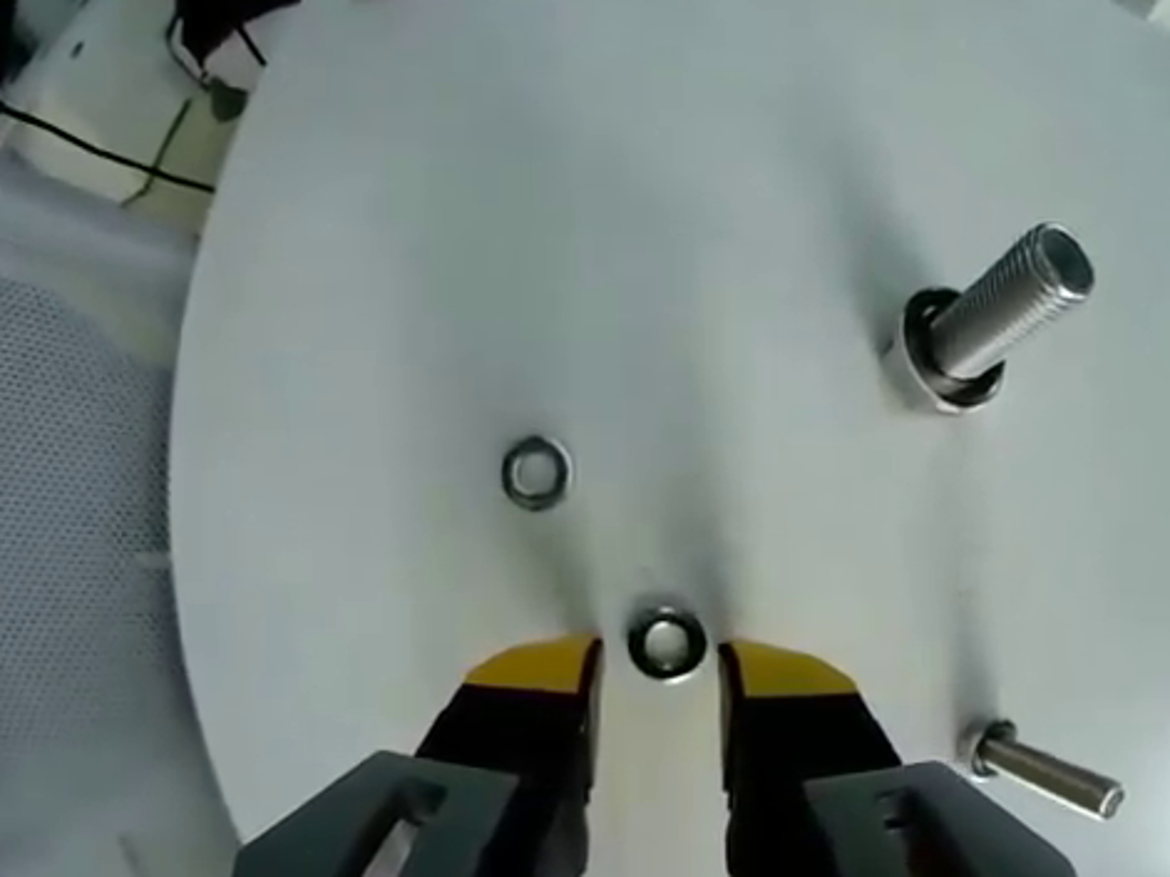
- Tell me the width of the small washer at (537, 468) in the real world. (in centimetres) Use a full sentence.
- A gripper closing on the small washer at (537, 468) needs an opening of about 1.8 cm.
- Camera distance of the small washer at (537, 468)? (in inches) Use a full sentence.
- The distance from the camera to the small washer at (537, 468) is 5.3 in.
